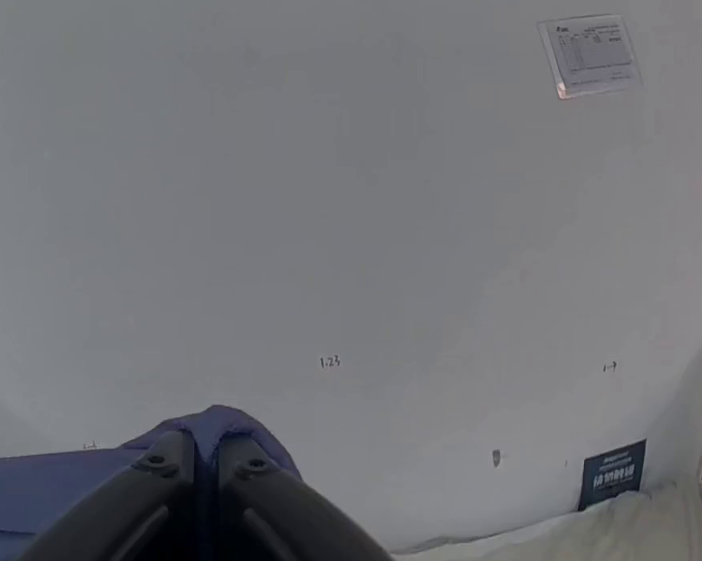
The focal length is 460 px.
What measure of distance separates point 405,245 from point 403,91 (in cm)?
29.3

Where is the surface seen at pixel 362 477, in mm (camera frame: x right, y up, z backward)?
(46, -436, -972)

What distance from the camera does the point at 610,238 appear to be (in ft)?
2.871

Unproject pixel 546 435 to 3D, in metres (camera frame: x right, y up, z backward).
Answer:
(0.450, -0.339, -0.948)

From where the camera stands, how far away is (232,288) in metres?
0.906

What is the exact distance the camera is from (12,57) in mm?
816

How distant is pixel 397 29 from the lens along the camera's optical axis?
81.2cm

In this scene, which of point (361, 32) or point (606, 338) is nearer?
point (361, 32)

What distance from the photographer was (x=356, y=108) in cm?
84.1

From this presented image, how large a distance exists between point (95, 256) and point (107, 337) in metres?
0.193

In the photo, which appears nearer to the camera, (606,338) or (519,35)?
(519,35)

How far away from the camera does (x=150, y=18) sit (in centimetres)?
80.6

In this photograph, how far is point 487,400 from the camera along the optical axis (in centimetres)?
93.5

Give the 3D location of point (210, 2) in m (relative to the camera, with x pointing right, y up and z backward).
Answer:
(-0.264, 0.586, -0.802)

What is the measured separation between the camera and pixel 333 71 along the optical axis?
0.827 meters

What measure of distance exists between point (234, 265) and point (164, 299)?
0.588 ft

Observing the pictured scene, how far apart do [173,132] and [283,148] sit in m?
0.237

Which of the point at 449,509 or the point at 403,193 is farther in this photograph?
the point at 449,509

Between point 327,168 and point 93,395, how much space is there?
0.768m

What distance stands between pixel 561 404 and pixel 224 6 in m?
1.099

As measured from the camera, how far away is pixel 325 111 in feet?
2.762
